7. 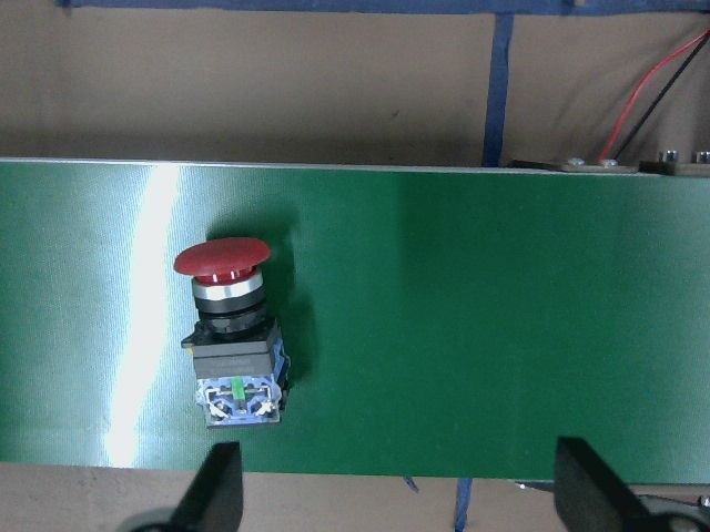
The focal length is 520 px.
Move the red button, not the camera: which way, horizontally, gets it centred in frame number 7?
right

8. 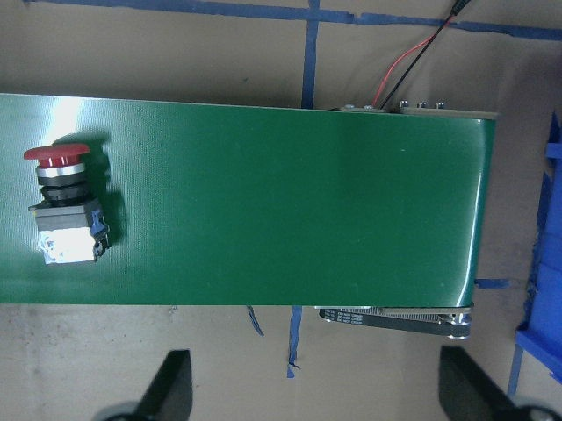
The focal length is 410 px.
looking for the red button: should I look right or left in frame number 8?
left

